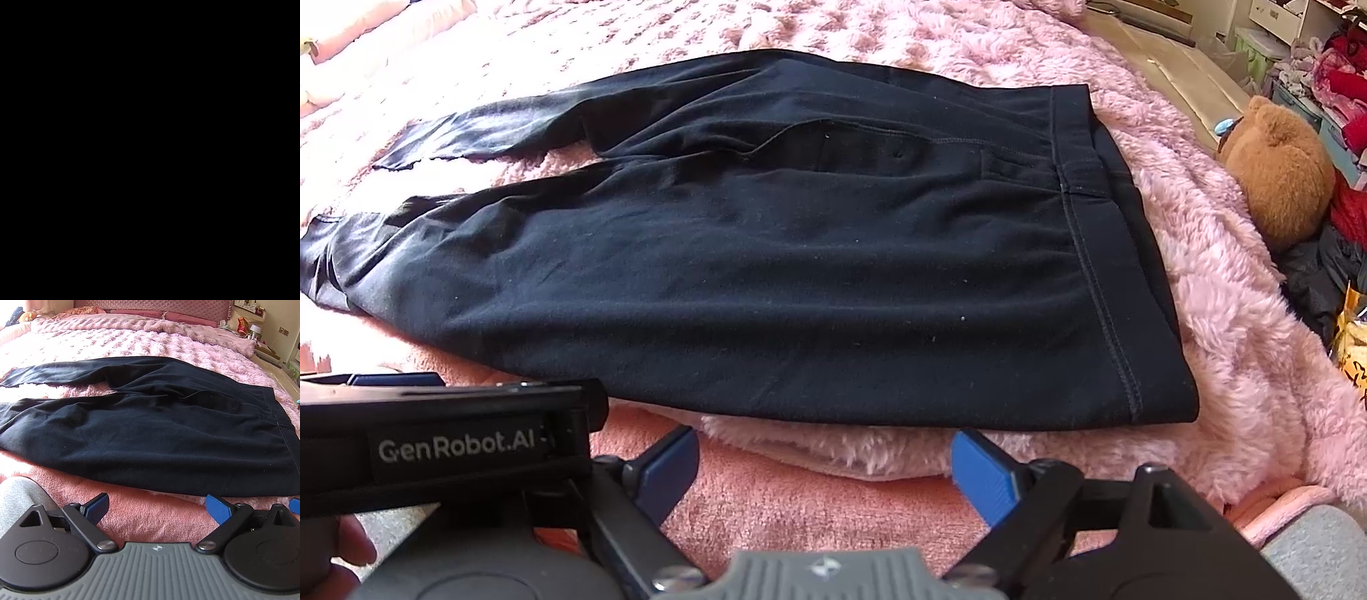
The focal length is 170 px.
In terms of distance to the camera, between the pink fluffy blanket at column 133, row 341 and the point at column 13, row 432 the larger belongs to the pink fluffy blanket at column 133, row 341.
In terms of distance to the camera, between the point at column 59, row 485 and the point at column 210, row 366 the larger belongs to the point at column 210, row 366.
In terms of distance to the camera, between the point at column 17, row 486 and the point at column 54, row 480 the larger belongs to the point at column 54, row 480.
From the lens, the point at column 120, row 466 is about 252 mm away.
The distance between the lens and the point at column 165, row 501 is 258 mm.
Between the point at column 120, row 466 and the point at column 165, row 501, the distance is 87 mm.
The segment joining the point at column 13, row 432 and the pink fluffy blanket at column 133, row 341 has a length of 607 mm.
